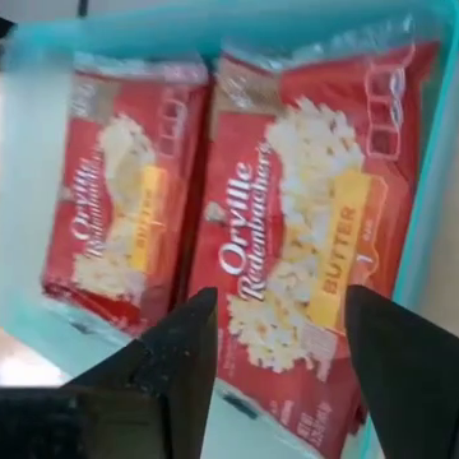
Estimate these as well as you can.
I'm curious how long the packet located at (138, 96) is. 6.1 inches
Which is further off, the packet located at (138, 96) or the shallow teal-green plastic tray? the packet
